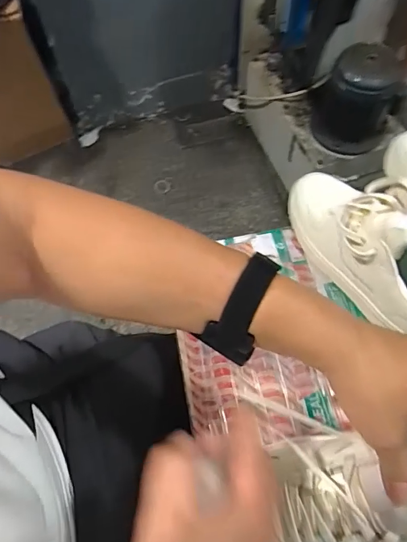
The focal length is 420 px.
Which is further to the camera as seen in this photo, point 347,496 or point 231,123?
point 231,123

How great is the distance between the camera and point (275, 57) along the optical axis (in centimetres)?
126.8

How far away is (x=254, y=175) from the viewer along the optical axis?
4.842ft

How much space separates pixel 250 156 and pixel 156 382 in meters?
1.142

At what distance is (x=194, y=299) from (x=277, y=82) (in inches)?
48.69

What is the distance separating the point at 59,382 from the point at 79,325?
114 millimetres

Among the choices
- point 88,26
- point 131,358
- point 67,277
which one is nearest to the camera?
point 67,277

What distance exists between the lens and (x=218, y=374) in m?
0.480

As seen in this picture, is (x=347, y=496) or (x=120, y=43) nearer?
(x=347, y=496)

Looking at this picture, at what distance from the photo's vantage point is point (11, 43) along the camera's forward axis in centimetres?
96.2

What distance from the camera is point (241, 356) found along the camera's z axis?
1.181 feet

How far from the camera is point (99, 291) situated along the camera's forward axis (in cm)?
27.8

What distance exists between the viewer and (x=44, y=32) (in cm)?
126.8

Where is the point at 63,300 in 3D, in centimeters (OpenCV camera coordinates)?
(-9.6, 2.0, 28.4)

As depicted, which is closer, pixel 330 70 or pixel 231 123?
pixel 330 70

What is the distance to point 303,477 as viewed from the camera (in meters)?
0.362

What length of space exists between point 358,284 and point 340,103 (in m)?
0.882

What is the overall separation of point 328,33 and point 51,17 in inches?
31.53

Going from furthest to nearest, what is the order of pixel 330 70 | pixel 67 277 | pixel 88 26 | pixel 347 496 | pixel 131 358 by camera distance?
pixel 88 26, pixel 330 70, pixel 131 358, pixel 347 496, pixel 67 277

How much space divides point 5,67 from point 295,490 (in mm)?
1058

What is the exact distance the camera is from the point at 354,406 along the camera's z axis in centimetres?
28.2

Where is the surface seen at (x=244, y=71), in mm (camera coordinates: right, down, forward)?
(144, -708, 1462)

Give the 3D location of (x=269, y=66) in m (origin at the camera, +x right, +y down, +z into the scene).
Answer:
(0.210, -0.648, 1.307)
